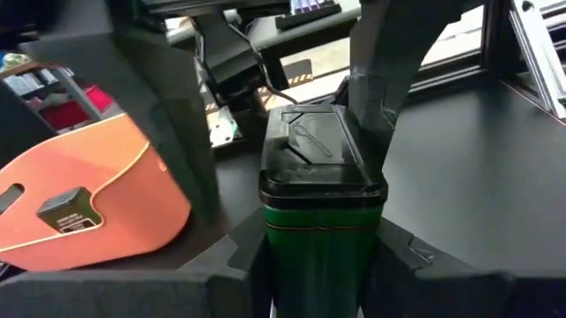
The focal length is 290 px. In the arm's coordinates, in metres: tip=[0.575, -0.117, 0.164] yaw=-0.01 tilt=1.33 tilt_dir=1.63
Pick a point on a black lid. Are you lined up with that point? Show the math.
Black lid: at (319, 175)
Going straight down, the gripper lands at: (312, 212)
Offset right in the picture ≈ 0.008 m
Offset up in the picture ≈ -0.023 m, ignoring height (the point only appears above the landing spot because of the viewpoint)
Picture right, in the arm's axes = (cos(yaw), sin(yaw)) = (cos(-0.01), sin(-0.01)) = (1.000, -0.010)
Picture up, in the arm's axes = (-sin(yaw), cos(yaw)) = (0.010, 1.000)
Move = offset right × picture right + offset up × picture up = 0.008 × (1.000, -0.010) + (-0.023) × (0.010, 1.000) = (0.008, -0.023) m
Target = tip + move = (0.575, -0.117) + (0.008, -0.023) = (0.583, -0.140) m
Distance to move = √(0.008² + (-0.023)²) = 0.024 m
Lined up (within 0.02 m)? 0.024 ≥ 0.02, so no
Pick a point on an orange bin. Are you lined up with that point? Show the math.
Orange bin: at (101, 158)
Going straight down, the gripper lands at: (312, 212)
Offset right in the picture ≈ -0.329 m
Offset up in the picture ≈ 0.287 m
Picture right, in the arm's axes = (cos(yaw), sin(yaw)) = (cos(-0.01), sin(-0.01)) = (1.000, -0.010)
Picture up, in the arm's axes = (-sin(yaw), cos(yaw)) = (0.010, 1.000)
Move = offset right × picture right + offset up × picture up = -0.329 × (1.000, -0.010) + 0.287 × (0.010, 1.000) = (-0.326, 0.290) m
Target = tip + move = (0.575, -0.117) + (-0.326, 0.290) = (0.249, 0.173) m
Distance to move = √((-0.326)² + 0.290²) = 0.436 m
Lined up (within 0.02 m)? 0.436 ≥ 0.02, so no
